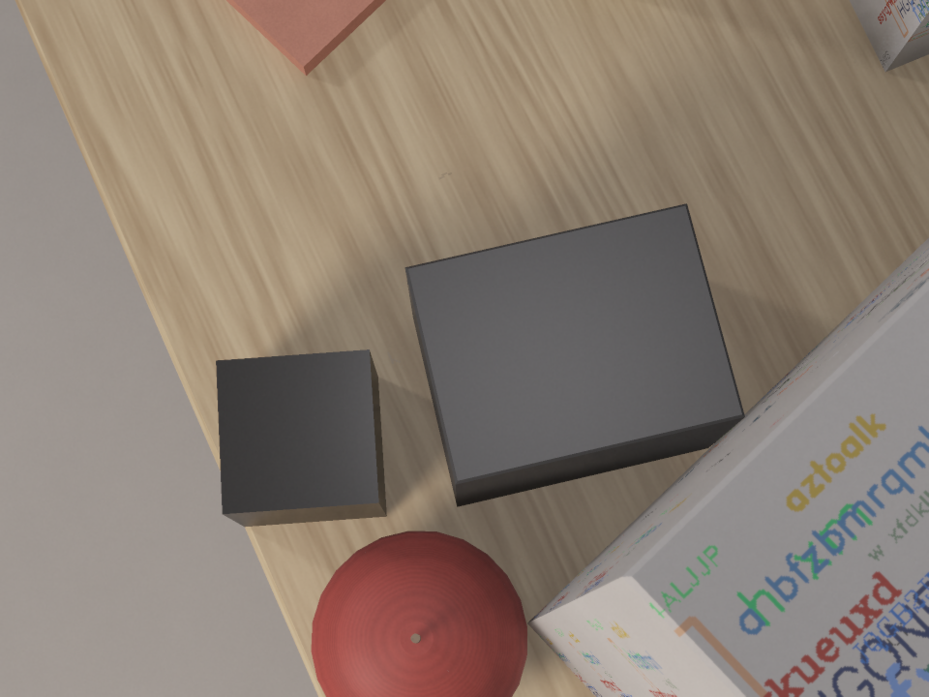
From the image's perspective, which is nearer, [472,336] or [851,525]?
[851,525]

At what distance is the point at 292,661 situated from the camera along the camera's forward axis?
44.96 inches

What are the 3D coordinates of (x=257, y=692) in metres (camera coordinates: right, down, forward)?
(-0.153, 0.255, 1.138)

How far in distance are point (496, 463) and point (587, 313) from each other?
0.050m

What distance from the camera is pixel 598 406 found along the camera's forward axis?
427 millimetres

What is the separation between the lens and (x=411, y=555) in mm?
437

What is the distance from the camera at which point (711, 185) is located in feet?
1.676

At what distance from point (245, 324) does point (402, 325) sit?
0.051m

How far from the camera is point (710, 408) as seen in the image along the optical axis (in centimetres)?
42.7

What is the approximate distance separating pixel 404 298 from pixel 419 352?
19 millimetres

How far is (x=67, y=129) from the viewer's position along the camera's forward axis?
1223mm

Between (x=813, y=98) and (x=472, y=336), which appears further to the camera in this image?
(x=813, y=98)

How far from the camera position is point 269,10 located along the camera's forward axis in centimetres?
51.4

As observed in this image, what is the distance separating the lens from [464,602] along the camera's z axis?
1.410 ft

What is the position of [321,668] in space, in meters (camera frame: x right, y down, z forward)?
(-0.041, 0.091, 0.439)

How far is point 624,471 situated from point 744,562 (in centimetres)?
30.7
